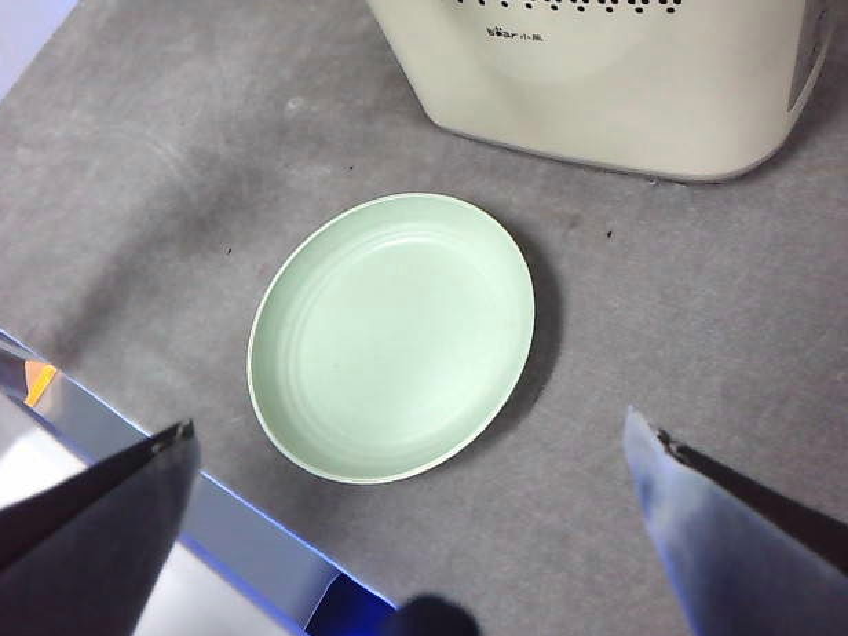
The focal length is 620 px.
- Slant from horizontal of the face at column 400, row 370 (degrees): 2
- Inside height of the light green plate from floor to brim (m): 0.02
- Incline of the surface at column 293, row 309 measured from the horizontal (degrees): 39
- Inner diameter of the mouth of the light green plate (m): 0.18
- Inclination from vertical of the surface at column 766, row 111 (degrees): 1
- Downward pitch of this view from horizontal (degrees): 58
